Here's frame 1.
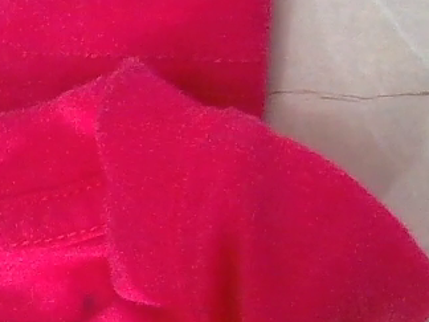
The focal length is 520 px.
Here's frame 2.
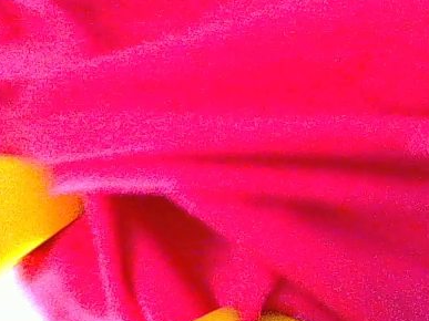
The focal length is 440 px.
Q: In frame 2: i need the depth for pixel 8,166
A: 4.6 in or so.
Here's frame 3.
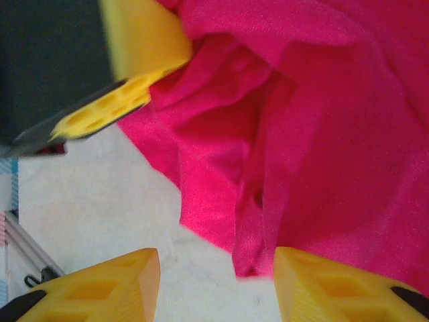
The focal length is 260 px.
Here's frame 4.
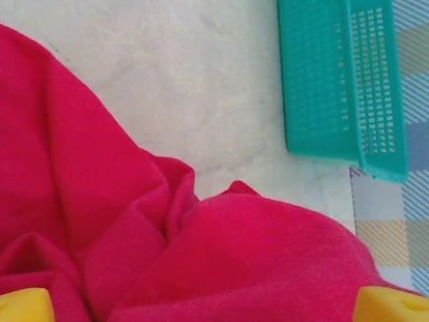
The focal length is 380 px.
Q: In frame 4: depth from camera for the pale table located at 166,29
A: Approximately 13.5 in.
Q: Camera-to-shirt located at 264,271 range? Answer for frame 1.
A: Maybe 3.4 in.
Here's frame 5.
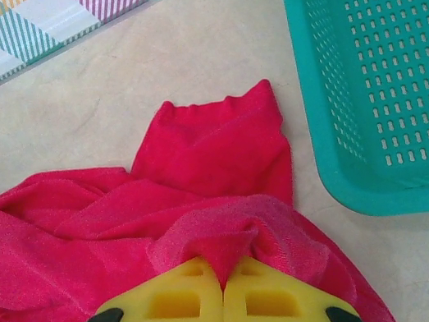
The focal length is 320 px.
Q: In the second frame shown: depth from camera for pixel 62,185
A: About 4.9 in.
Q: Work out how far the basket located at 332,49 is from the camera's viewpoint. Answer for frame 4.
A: I'd say 17.9 in.
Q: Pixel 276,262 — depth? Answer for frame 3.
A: Maybe 3.5 in.
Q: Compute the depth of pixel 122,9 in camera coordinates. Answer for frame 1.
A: 4.3 in.
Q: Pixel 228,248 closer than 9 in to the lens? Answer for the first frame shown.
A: Yes
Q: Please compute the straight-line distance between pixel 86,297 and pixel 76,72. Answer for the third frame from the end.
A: About 2.6 in.
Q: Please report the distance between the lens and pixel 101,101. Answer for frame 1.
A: It's roughly 4.1 in from the lens.
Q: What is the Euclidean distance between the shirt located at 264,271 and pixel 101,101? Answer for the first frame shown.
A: It's about 1.8 in.
